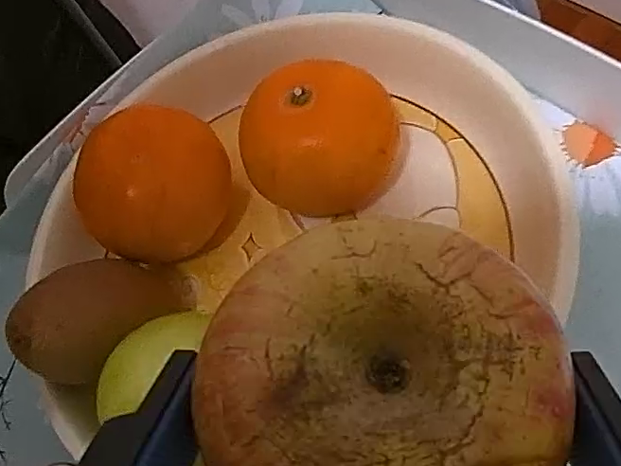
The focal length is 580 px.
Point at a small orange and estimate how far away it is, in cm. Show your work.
Pixel: (316, 124)
Edge pixels: (239, 138), (399, 138)
Size in pixels = 399 - 239 = 160 px
Real size ~ 5.6 cm
Depth = focal length * real size / size in pixels = 580 * 5.6 / 160 = 20.3 cm
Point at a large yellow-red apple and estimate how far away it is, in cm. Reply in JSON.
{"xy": [384, 405], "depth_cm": 8.2}
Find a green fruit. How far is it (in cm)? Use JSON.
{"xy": [142, 354], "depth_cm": 14.4}
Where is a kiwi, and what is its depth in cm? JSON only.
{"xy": [69, 320], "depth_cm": 15.4}
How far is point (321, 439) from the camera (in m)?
0.079
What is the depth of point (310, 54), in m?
0.240
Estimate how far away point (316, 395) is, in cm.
8.3
